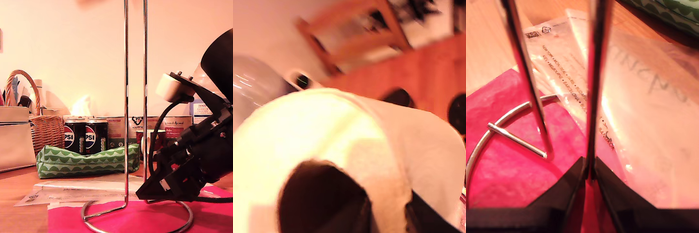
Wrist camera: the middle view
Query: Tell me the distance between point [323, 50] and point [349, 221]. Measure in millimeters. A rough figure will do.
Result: 1019 mm.
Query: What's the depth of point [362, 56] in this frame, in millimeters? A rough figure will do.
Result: 1098 mm.
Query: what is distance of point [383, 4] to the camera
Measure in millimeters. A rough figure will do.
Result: 866 mm.
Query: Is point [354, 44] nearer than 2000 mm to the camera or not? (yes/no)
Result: Yes.
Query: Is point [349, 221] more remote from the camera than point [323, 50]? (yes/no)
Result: No.
